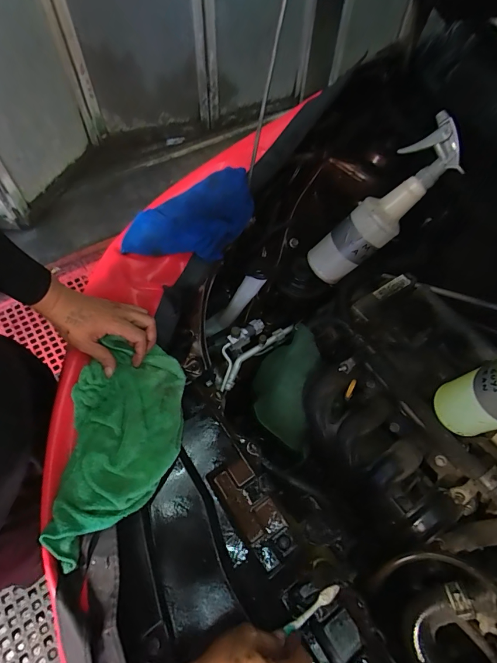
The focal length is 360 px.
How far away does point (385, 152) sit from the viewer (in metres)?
0.68

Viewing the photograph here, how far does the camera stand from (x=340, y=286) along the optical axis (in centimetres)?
68.5

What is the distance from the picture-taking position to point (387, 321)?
64.7 centimetres

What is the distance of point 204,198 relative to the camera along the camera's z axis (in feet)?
2.08

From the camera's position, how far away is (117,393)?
506mm

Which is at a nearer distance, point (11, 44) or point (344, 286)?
point (344, 286)

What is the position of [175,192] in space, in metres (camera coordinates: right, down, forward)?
(-0.129, -0.247, 0.644)

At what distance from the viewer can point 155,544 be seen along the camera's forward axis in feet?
1.54

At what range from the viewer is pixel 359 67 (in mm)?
627

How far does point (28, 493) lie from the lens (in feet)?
1.54

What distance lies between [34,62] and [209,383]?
5.398 feet

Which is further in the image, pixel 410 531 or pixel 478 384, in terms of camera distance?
pixel 410 531

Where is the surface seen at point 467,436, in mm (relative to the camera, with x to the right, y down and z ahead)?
(323, 155, 535)

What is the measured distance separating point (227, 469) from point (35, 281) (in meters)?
0.37

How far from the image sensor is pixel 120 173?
1835 millimetres

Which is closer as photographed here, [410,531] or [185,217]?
[410,531]

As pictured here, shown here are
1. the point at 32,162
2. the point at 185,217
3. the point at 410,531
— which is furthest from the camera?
the point at 32,162

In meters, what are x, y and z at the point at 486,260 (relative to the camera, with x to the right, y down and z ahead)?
(0.442, -0.132, 0.672)

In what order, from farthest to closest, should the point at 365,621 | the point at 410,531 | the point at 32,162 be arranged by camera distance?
1. the point at 32,162
2. the point at 410,531
3. the point at 365,621

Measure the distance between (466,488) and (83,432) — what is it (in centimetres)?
54.1

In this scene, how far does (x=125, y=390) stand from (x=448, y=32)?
2.500 ft

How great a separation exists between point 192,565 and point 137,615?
0.08m

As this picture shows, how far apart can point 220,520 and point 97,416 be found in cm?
22.2
